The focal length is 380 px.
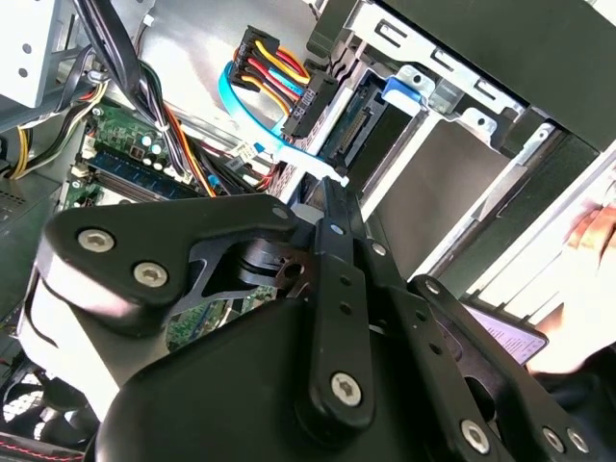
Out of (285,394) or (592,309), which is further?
(592,309)

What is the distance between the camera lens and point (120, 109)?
312 millimetres

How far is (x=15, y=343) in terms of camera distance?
35.1 centimetres

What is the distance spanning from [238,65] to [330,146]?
5.6cm

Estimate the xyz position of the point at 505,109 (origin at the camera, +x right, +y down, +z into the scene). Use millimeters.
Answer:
(84, -51, 160)

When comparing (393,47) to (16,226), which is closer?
(393,47)

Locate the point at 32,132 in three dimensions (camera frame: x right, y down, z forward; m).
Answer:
(-0.214, -0.075, 0.293)

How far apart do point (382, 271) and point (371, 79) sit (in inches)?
4.04

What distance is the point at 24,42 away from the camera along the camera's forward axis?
0.481 ft

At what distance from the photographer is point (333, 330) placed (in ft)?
0.246

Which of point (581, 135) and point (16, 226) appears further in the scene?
point (16, 226)

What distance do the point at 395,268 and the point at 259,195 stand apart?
47mm

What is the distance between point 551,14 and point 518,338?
414 mm

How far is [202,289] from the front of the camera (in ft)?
0.325

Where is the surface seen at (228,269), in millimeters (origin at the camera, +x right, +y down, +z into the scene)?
(-22, 12, 109)

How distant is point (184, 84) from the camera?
31.2cm

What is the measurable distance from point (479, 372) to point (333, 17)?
0.126 metres

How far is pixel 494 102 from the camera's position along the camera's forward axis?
155mm

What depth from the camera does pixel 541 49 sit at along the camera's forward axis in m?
0.140

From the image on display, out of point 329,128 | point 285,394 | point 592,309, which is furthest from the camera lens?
point 592,309

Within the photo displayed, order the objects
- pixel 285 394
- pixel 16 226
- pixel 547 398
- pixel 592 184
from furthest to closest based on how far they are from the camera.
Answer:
pixel 592 184, pixel 16 226, pixel 547 398, pixel 285 394

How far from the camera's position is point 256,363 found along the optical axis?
0.069m

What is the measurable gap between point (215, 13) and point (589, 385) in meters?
0.604
